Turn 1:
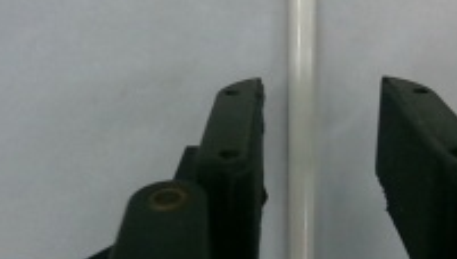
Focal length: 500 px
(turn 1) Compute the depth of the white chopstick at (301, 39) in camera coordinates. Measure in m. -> The white chopstick at (301, 39) sits 0.125 meters from the camera.
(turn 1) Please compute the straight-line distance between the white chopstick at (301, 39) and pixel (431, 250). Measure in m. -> Measured in 3D, the distance from the white chopstick at (301, 39) to pixel (431, 250) is 0.067 meters.
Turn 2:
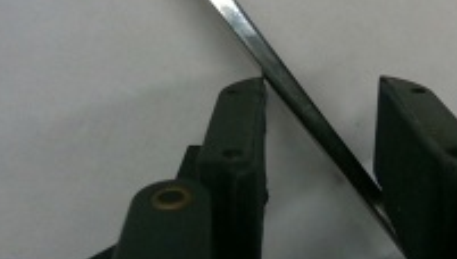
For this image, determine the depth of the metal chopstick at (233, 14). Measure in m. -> From the lens, the metal chopstick at (233, 14) is about 0.113 meters away.
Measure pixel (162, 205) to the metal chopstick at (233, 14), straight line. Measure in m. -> From pixel (162, 205) to the metal chopstick at (233, 14) it is 0.057 meters.
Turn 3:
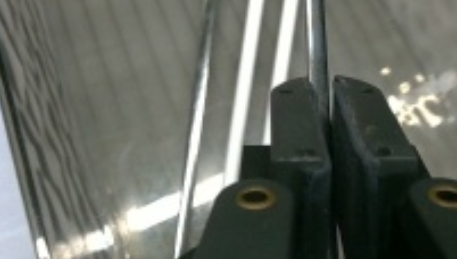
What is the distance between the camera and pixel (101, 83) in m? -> Looking through the camera, pixel (101, 83) is about 0.212 meters away.
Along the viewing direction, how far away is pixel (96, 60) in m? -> The range from the camera to pixel (96, 60) is 0.215 meters.
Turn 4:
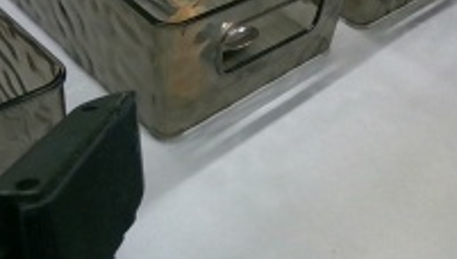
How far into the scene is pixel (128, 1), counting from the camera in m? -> Along the camera's viewing axis, pixel (128, 1) is 0.225 meters out.
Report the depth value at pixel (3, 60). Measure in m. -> The distance from the camera to pixel (3, 60) comes out to 0.229 meters.
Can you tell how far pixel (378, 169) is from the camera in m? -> Pixel (378, 169) is at a depth of 0.271 meters.
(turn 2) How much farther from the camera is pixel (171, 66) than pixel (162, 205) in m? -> The distance from the camera to pixel (171, 66) exceeds that to pixel (162, 205) by 0.041 meters.
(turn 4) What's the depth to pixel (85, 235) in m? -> From the lens, pixel (85, 235) is about 0.075 meters away.
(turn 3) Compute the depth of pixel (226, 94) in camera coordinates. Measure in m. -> The camera is separated from pixel (226, 94) by 0.209 meters.
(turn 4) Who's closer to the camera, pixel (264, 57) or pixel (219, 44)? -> For pixel (264, 57) versus pixel (219, 44), closer to the camera is pixel (219, 44).
